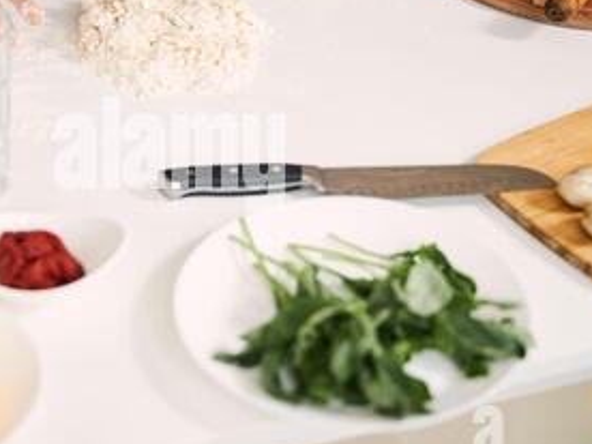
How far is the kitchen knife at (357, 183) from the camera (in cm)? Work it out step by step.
Opposite edges: (163, 181), (555, 181)
True size parallel to the image plane: about 39.4 cm
Size in the image = 555 - 163 = 392 px
Focal length: about 1070 px
Depth = focal length * true size / size in the image = 1070 * 39.4 / 392 = 107.5 cm
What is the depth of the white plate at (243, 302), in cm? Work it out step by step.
Opposite edges: (173, 284), (529, 324)
True size parallel to the image plane: about 32.5 cm
Size in the image = sqrt((529 - 173)^2 + (324 - 284)^2) = 358 px
Depth = focal length * true size / size in the image = 1070 * 32.5 / 358 = 97.1 cm
